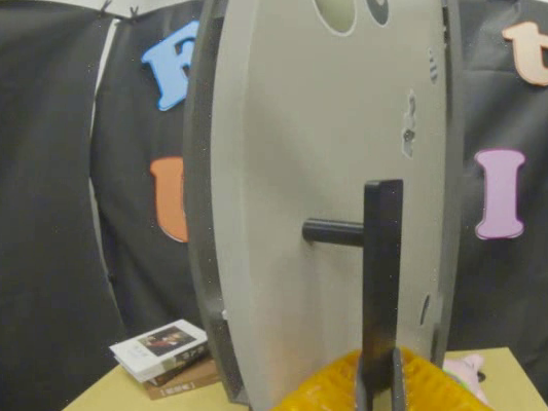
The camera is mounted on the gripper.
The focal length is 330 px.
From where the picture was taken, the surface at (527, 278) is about 32.5 in away.
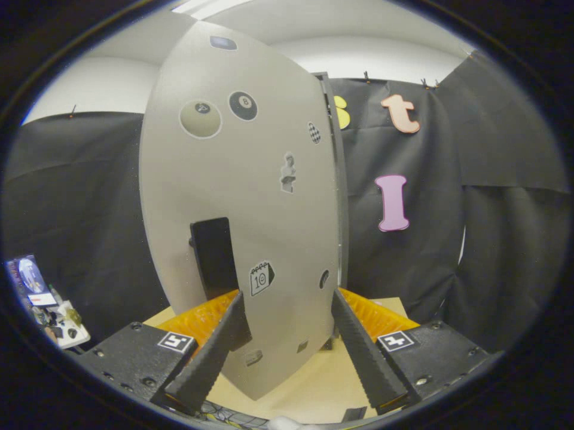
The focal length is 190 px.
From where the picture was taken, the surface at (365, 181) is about 36.5 in away.
